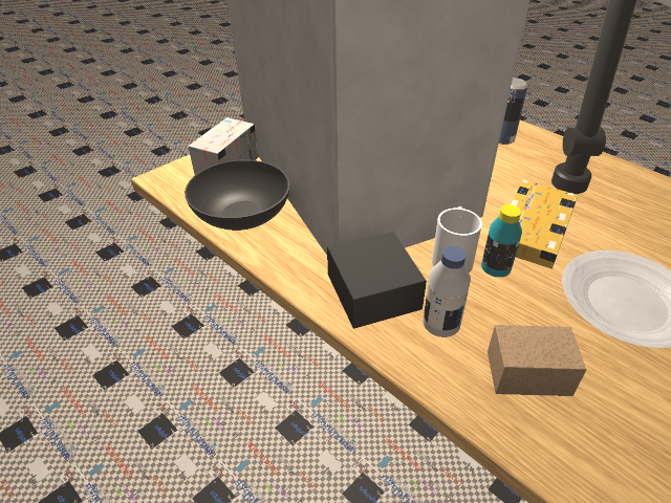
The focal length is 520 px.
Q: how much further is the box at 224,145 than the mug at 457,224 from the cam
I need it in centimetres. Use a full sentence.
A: Taking the mug at 457,224 as the reference, the box at 224,145 is farther away by 15.3cm.
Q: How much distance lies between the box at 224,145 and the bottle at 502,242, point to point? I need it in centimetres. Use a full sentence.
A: The 3D distance between the box at 224,145 and the bottle at 502,242 comes to 53.6cm.
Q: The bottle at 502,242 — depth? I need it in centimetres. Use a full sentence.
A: In this image, the depth of the bottle at 502,242 is roughly 76.3cm.
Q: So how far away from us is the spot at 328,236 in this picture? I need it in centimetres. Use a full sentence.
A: Judging by eye, the spot at 328,236 is 81.6cm from the camera.
